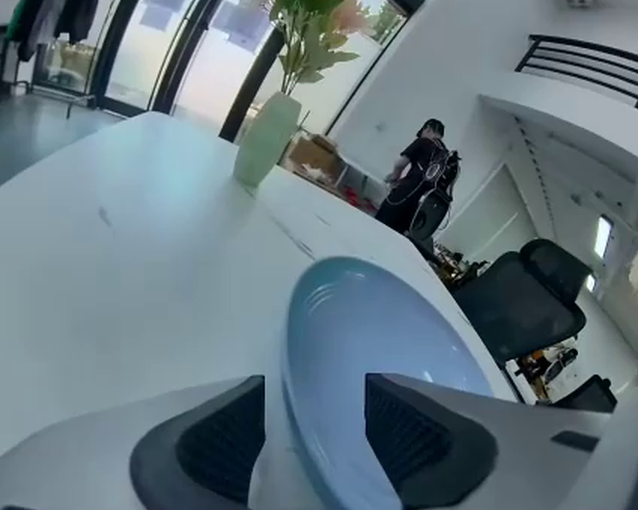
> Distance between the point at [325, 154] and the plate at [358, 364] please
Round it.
Roughly 2.2 m in a straight line.
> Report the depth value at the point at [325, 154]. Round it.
The depth is 2.1 m.
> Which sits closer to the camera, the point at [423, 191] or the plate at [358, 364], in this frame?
The plate at [358, 364] is closer to the camera.
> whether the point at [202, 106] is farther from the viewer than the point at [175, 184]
Yes.
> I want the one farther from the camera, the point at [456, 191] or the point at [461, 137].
That's the point at [456, 191].
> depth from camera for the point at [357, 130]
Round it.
Somewhere near 2.3 m.
